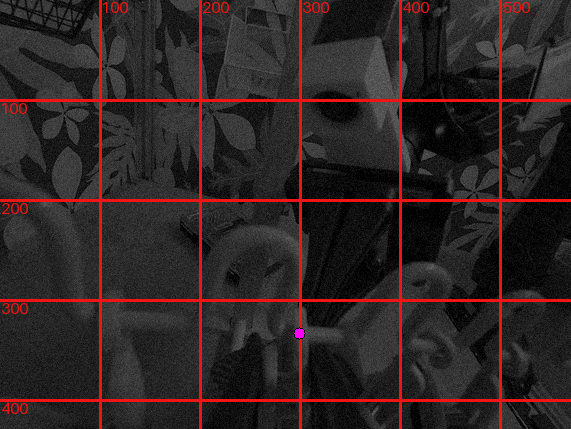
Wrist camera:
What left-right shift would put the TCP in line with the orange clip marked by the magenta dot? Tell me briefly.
About 0.004 metres to the right.
